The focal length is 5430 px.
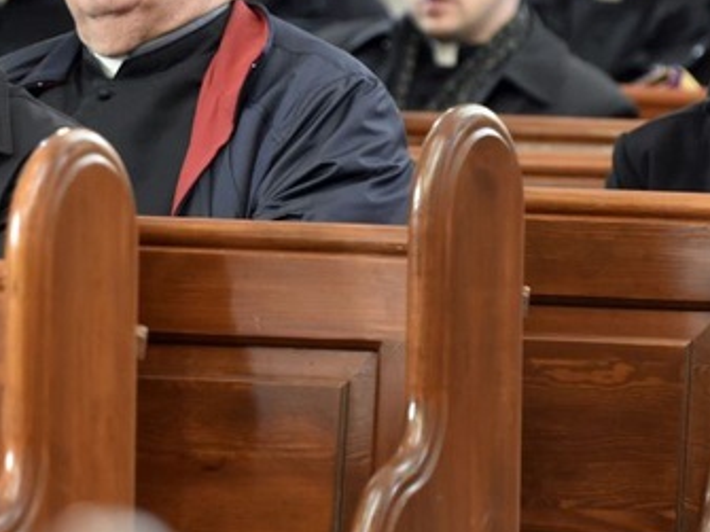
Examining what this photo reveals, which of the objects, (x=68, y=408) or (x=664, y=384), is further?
(x=664, y=384)

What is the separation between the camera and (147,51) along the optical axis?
7.19 meters

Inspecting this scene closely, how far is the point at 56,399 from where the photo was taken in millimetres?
4881

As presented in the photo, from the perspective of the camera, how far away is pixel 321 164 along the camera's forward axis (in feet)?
22.5

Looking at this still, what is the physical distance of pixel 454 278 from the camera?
17.7 feet

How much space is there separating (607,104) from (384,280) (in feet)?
15.3

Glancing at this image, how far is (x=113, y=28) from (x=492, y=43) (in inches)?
140

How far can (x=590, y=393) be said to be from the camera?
620cm

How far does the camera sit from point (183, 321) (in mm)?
5654

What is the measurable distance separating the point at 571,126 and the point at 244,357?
3.35 metres

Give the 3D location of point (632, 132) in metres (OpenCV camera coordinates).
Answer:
(0.39, -0.19, 7.57)

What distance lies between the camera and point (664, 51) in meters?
11.9

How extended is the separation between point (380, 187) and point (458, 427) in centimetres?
151

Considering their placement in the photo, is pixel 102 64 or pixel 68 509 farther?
pixel 102 64

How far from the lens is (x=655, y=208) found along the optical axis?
242 inches

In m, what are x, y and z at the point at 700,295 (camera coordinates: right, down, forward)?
(0.39, 0.03, 6.16)

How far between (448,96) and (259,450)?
5.03 metres

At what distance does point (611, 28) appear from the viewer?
1208cm

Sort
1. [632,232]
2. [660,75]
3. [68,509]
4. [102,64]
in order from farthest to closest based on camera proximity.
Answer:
[660,75]
[102,64]
[632,232]
[68,509]

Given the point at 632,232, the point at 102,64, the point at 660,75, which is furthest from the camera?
the point at 660,75

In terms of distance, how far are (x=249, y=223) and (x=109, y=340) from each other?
0.66 metres

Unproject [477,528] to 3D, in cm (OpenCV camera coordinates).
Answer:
(13, 27, 557)

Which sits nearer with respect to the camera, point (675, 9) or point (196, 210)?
point (196, 210)
